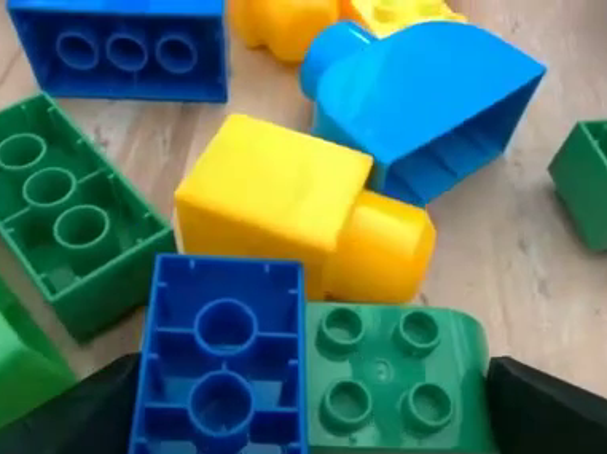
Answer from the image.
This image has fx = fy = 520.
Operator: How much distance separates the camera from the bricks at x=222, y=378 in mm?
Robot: About 85 mm.
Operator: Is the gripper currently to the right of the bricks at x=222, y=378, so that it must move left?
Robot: yep
